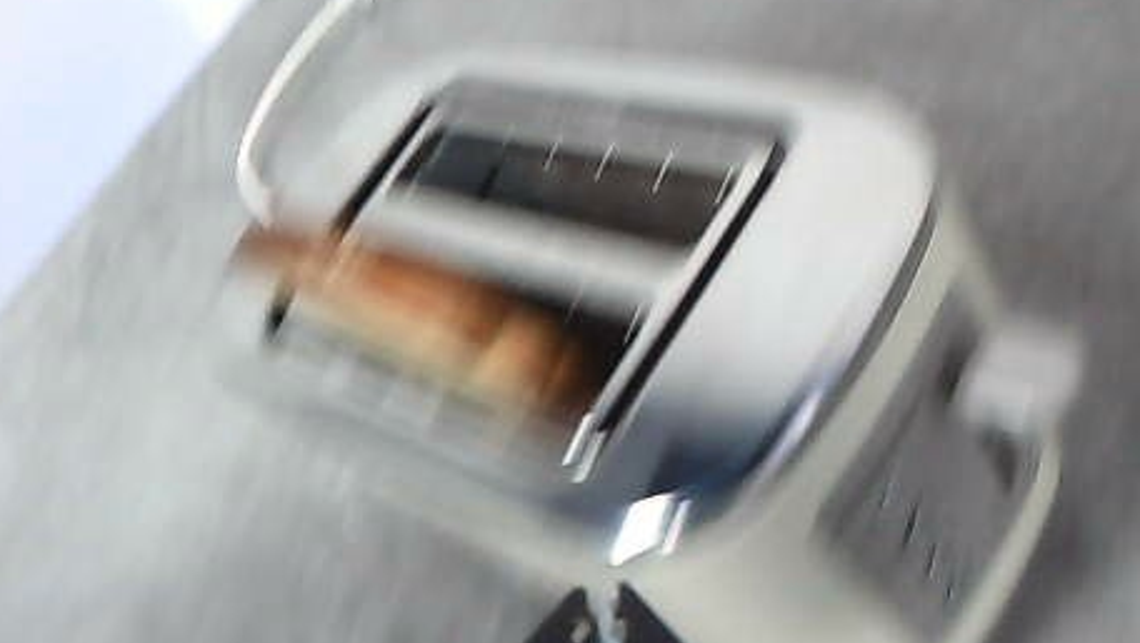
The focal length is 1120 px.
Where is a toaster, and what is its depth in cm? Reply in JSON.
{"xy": [808, 446], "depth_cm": 25.9}
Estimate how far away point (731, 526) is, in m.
0.26
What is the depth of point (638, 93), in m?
0.34
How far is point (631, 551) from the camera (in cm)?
26.7
